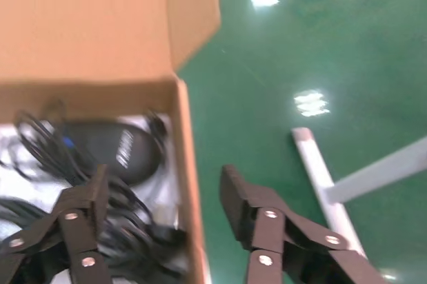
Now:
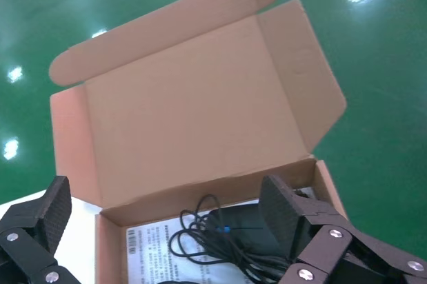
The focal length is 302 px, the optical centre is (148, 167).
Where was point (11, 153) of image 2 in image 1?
out of view
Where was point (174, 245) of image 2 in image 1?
[5, 156]
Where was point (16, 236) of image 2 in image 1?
on the gripper
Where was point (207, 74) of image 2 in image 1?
out of view
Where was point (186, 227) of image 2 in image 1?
[23, 137]
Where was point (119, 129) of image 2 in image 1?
out of view
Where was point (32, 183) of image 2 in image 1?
out of view
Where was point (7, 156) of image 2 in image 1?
out of view
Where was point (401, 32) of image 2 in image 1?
out of view
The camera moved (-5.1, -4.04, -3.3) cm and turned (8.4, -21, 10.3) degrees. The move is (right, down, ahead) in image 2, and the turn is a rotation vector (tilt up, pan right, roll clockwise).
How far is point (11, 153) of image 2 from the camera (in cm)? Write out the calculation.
Match in image 1: out of view, so can't triangulate
Estimated depth ~ 51.8 cm
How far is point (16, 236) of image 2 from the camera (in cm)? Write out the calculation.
Match in image 1: it moves with the camera, so can't triangulate
Estimated depth ~ 9.8 cm
